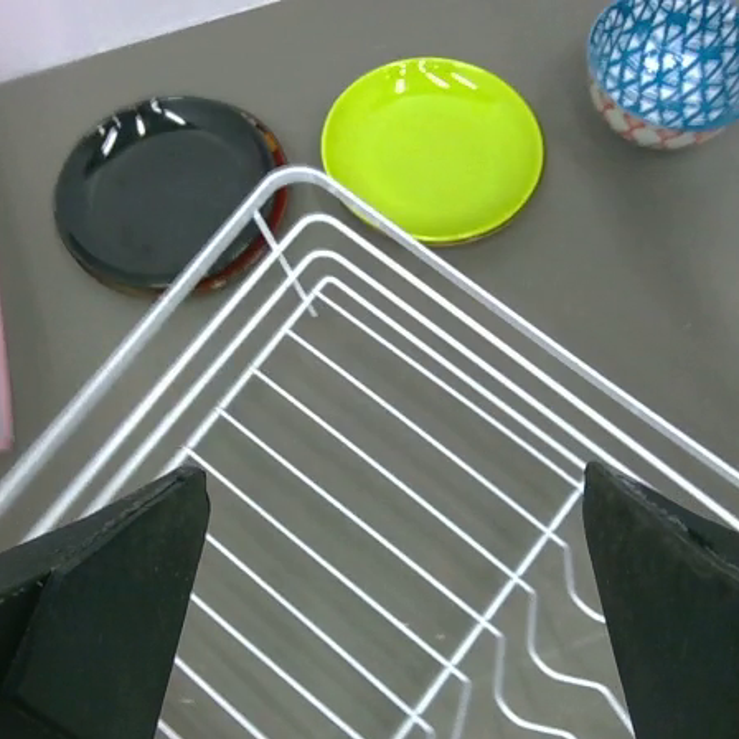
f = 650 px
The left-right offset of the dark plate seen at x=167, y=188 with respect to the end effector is 15.7 centimetres to the left.
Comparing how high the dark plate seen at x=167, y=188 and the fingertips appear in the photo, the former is higher.
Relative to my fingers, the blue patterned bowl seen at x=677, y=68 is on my right.
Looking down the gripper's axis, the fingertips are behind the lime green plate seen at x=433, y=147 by 34.8 centimetres.
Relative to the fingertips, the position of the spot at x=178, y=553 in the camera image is lower.
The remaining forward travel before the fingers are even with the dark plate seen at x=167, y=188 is 31.4 centimetres.
